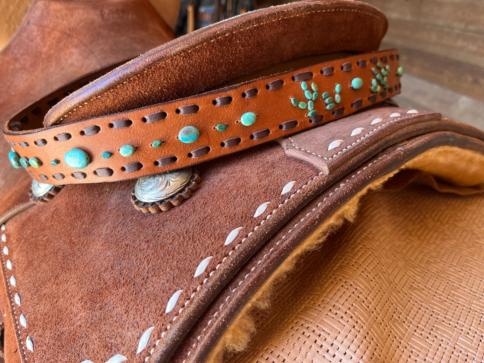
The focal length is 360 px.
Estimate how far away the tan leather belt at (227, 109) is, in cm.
22.1
